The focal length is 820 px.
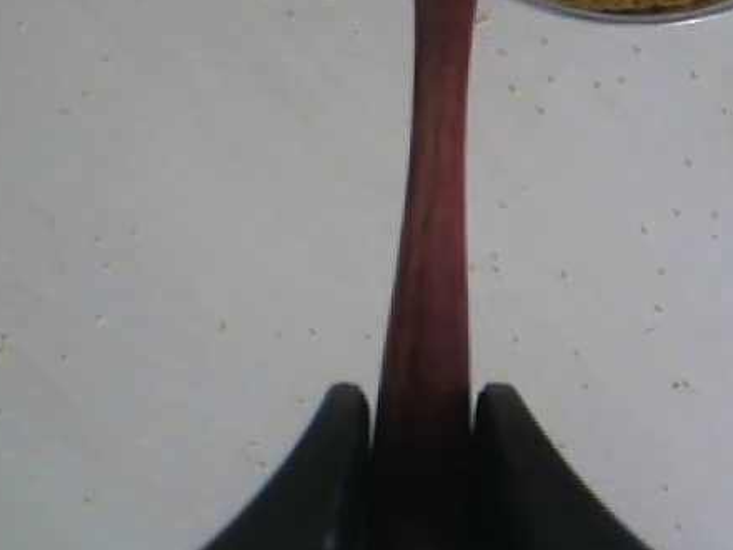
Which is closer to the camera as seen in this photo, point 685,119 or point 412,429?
point 412,429

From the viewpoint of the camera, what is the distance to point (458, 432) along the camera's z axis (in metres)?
0.105

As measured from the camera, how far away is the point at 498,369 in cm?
29.0

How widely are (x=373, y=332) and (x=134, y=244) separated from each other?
0.084 m

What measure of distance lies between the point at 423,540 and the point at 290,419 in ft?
0.644

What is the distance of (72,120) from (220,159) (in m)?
0.046

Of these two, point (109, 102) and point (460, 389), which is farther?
point (109, 102)

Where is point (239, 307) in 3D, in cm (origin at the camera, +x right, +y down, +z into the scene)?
(-4.3, 1.1, 28.2)

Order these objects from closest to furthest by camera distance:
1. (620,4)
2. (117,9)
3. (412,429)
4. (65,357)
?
1. (412,429)
2. (620,4)
3. (117,9)
4. (65,357)

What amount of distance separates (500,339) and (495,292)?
0.057ft

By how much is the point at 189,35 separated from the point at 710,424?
225 mm

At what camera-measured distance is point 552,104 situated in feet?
0.856

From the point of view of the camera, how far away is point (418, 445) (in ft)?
0.337

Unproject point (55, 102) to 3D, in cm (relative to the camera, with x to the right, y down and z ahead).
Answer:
(-9.5, -5.4, 26.0)

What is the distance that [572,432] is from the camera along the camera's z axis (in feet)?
0.978

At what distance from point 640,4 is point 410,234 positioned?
0.132 metres

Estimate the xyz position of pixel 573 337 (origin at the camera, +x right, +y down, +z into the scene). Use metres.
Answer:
(0.073, 0.022, 0.287)

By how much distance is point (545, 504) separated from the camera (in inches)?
3.36

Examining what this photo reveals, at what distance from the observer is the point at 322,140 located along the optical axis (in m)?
0.264

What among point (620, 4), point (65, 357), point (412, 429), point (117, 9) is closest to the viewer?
point (412, 429)

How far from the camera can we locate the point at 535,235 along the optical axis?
0.275 meters

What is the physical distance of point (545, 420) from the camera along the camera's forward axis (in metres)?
0.297

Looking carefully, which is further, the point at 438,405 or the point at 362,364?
the point at 362,364
